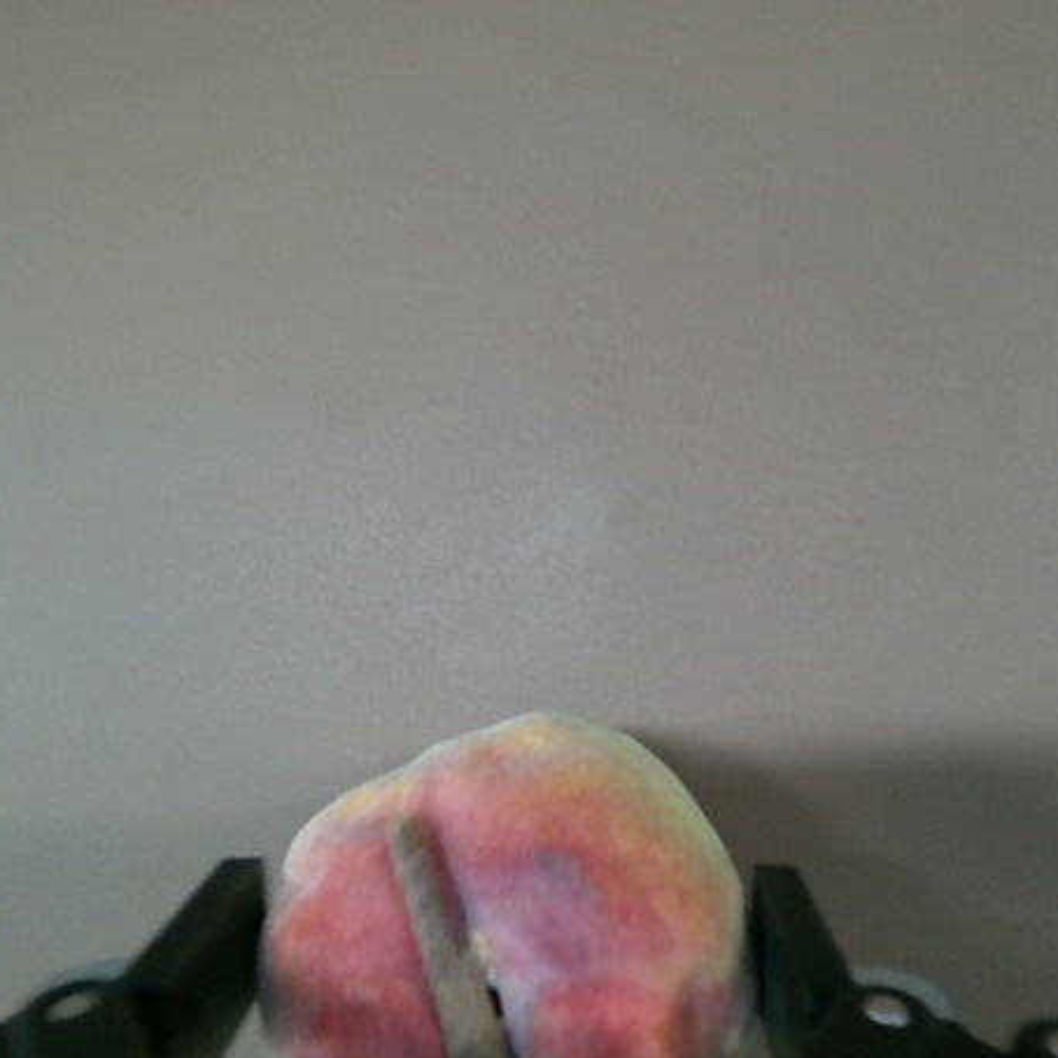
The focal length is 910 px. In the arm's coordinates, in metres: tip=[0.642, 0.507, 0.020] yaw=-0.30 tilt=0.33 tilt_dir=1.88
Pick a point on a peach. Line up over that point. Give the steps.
Peach: at (588, 872)
Spot straight below the gripper: (517, 891)
Gap right in the picture ≈ 0.020 m
Gap up in the picture ≈ 0.010 m
Picture right, in the arm's axes = (cos(yaw), sin(yaw)) = (cos(-0.30), sin(-0.30)) = (0.955, -0.296)
Picture up, in the arm's axes = (-sin(yaw), cos(yaw)) = (0.296, 0.955)
Move = gap right * picture right + gap up * picture up = 0.020 * (0.955, -0.296) + 0.010 * (0.296, 0.955) = (0.022, 0.004) m
Target = tip + move = (0.642, 0.507) + (0.022, 0.004) = (0.664, 0.511) m
Distance to move = sqrt(0.022^2 + 0.004^2) = 0.022 m
Lined up already (within 0.02 m)? 0.022 >= 0.02, so no
